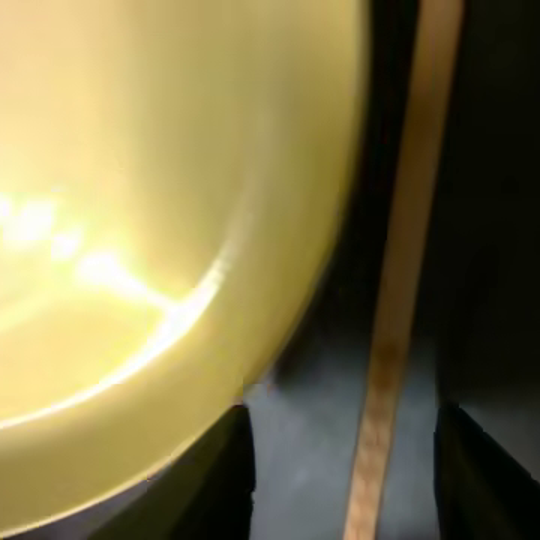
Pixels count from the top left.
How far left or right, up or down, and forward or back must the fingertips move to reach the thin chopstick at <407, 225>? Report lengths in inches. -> Approximately 0.5 inches to the right, 1.6 inches up and 0.6 inches forward.
